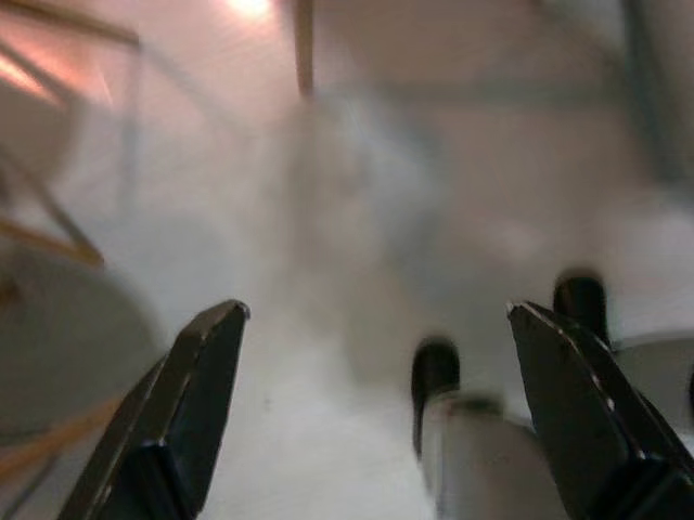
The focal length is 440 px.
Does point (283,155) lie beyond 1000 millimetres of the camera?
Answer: No.
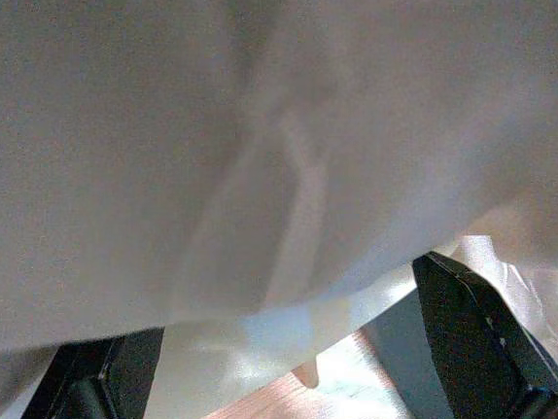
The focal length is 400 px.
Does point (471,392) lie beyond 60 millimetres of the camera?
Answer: Yes.
